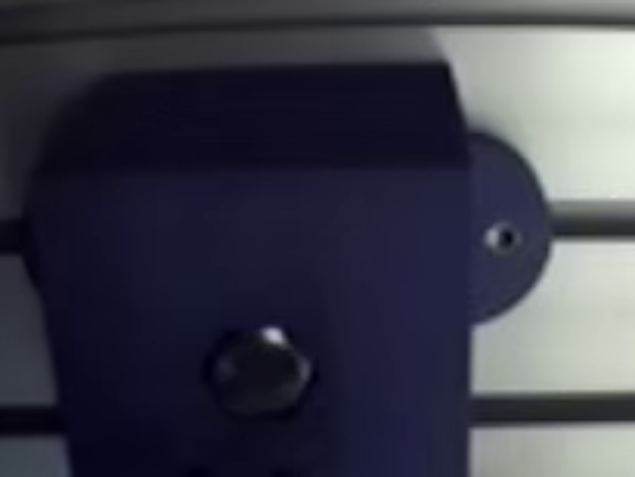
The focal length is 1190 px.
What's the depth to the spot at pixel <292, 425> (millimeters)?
Approximately 210 mm

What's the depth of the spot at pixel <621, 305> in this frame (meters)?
Approximately 0.275 m

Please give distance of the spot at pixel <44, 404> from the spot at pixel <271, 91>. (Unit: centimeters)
Approximately 10.7 cm

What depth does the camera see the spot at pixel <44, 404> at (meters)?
Approximately 0.292 m

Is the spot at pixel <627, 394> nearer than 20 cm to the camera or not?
No

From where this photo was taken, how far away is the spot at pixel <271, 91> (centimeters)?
Approximately 23.7 cm

